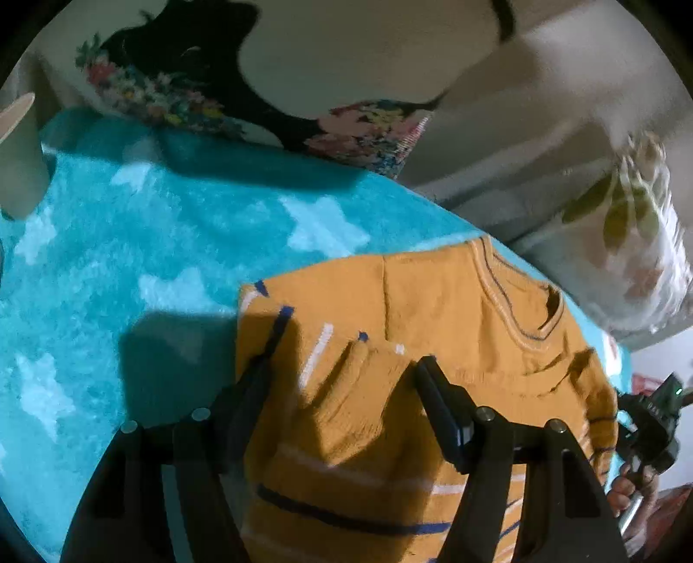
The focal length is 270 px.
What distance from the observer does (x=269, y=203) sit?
0.159 meters

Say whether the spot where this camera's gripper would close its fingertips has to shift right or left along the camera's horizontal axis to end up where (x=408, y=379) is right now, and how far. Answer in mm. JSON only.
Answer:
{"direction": "right", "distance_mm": 33}

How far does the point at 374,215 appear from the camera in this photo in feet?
0.606

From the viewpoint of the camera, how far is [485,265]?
0.619 feet

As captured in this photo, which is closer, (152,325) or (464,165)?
(152,325)

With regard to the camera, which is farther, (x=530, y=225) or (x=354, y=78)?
(x=530, y=225)

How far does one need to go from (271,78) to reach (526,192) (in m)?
0.265

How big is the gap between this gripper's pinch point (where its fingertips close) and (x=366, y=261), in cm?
5.8

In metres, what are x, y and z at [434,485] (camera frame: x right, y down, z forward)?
(0.047, 0.101, 0.105)

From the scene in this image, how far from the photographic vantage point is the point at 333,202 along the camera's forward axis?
176 millimetres

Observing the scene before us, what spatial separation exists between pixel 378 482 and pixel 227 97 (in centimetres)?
21.4

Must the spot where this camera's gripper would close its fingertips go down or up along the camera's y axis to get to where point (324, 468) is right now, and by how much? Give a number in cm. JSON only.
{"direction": "down", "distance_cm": 4.7}

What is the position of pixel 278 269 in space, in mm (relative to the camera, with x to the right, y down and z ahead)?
(-37, -11, 148)

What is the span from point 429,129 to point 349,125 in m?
0.111

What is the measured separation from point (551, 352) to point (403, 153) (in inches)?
9.10

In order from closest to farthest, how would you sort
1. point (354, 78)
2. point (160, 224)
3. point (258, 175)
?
point (354, 78), point (160, 224), point (258, 175)

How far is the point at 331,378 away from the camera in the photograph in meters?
0.119

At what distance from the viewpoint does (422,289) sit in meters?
0.161

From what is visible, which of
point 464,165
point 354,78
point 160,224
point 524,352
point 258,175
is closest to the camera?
point 354,78

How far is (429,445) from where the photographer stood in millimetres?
113

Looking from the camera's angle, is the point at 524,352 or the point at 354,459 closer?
the point at 354,459

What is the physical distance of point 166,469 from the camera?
0.283ft

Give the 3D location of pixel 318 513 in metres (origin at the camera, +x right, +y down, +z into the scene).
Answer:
(-0.012, 0.104, 0.092)

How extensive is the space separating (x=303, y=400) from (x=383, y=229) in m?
0.126

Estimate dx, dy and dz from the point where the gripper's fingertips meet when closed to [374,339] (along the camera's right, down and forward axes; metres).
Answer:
(0.016, -0.009, 0.006)

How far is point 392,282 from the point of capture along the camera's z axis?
155 millimetres

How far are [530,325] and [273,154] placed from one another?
25.5 cm
